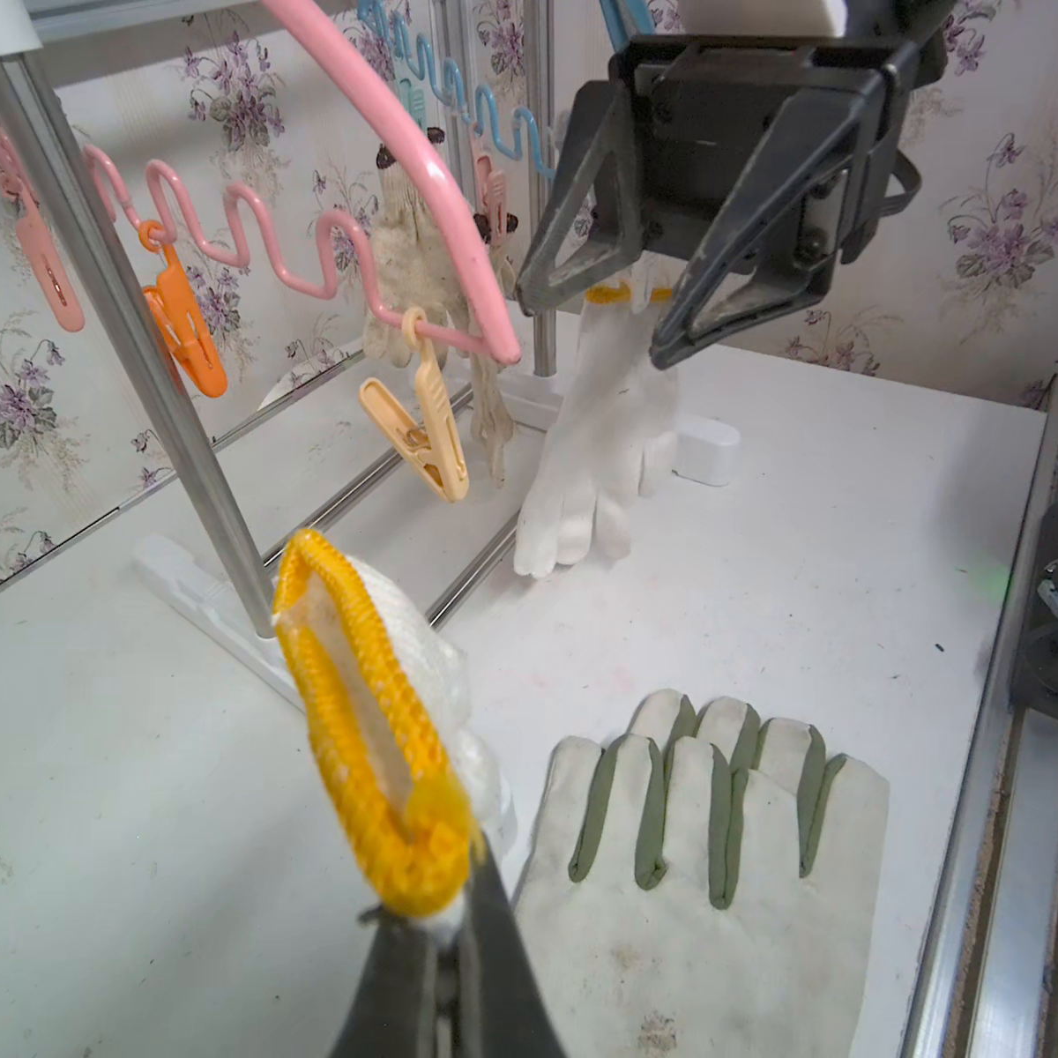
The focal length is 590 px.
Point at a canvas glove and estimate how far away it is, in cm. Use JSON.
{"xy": [698, 894], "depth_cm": 30.2}
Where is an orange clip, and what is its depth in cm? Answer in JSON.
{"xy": [187, 343], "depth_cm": 29.2}
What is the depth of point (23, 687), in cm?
48.0
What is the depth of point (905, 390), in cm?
61.0
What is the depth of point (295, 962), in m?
0.319
